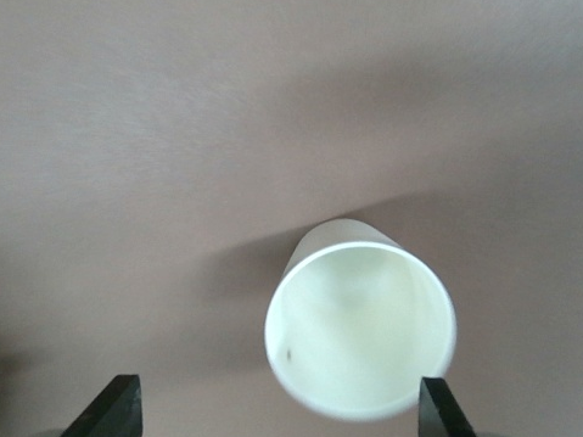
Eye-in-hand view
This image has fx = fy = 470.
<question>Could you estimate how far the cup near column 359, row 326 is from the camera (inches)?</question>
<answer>Its depth is about 9.8 in.</answer>
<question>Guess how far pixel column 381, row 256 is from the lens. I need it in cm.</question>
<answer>It's 26.0 cm away.</answer>
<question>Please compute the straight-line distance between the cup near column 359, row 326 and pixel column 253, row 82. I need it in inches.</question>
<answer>About 5.5 in.</answer>
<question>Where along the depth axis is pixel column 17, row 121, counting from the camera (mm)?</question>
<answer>252 mm, roughly.</answer>
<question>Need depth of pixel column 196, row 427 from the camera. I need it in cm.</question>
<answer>29.3 cm or so.</answer>
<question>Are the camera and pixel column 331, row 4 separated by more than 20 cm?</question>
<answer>Yep</answer>
